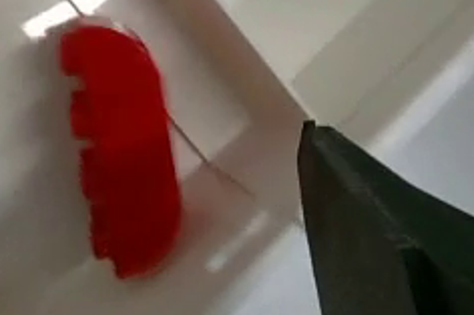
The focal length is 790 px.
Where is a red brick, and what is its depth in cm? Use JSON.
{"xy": [121, 145], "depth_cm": 19.0}
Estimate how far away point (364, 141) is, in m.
0.179
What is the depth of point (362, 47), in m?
0.220
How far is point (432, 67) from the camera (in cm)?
18.7
